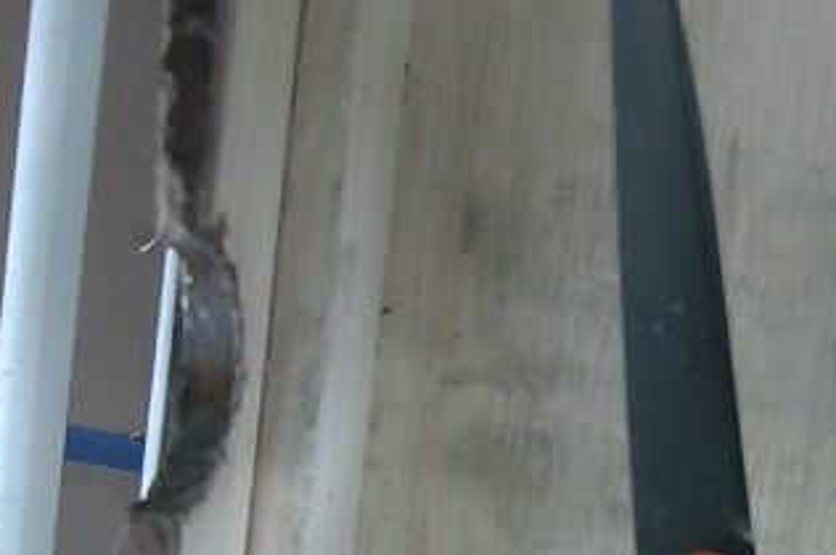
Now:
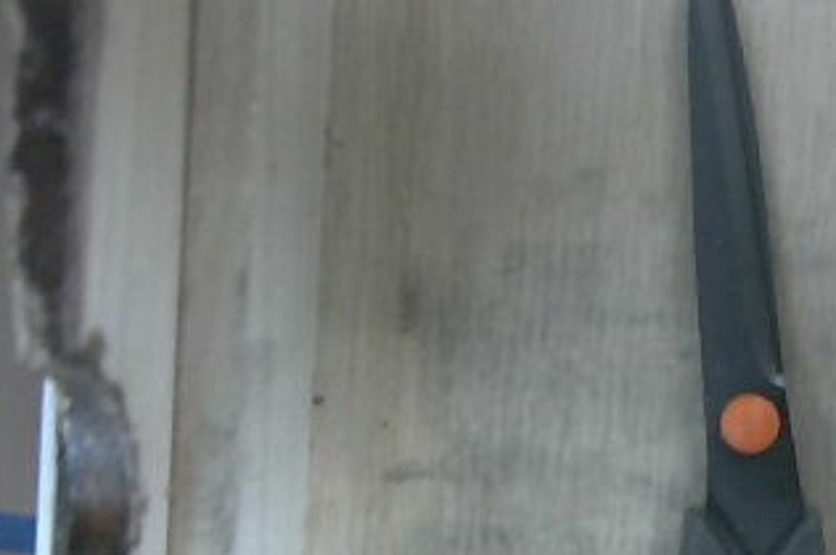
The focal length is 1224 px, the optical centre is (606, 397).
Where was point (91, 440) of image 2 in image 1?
[205, 313]
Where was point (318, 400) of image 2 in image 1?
[386, 310]
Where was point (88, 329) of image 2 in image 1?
[217, 211]
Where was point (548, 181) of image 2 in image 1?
[600, 122]
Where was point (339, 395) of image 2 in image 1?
[404, 305]
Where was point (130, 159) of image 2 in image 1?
[255, 70]
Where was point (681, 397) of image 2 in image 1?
hidden
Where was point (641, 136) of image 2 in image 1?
hidden
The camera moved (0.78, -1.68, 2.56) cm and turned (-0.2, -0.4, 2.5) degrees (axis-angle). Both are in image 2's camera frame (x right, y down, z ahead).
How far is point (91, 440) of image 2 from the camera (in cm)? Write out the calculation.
Same point in image 1: (205, 313)
Lens distortion: small
With the camera's turn undone = (205, 313) rotated by (0.2, 0.4, -2.5) degrees = (211, 326)
Disparity in x = 211 − 91 = 120 px
Pixels from centre = 211 − 606 = -395 px
Depth = (focal length × move right − pixels from centre × move ahead) / disparity = (1224 × 0.78 − (-395) × 2.56) / 120 = (954.72 − (-1011.2)) / 120 = 1965.92 / 120 = 16.4 cm
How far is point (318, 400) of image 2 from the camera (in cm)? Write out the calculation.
Same point in image 1: (386, 310)
Lens distortion: small
With the camera's turn undone = (386, 310) rotated by (0.2, 0.4, -2.5) degrees = (391, 315)
Disparity in y = 315 − 400 = -85 px
Pixels from centre = 315 − 397 = -82 px
Depth = (focal length × move down − pixels from centre × move ahead) / disparity = (1224 × (-1.68) − (-82) × 2.56) / (-85) = (-2056.32 − (-209.92)) / (-85) = -1846.4 / (-85) = 21.7 cm
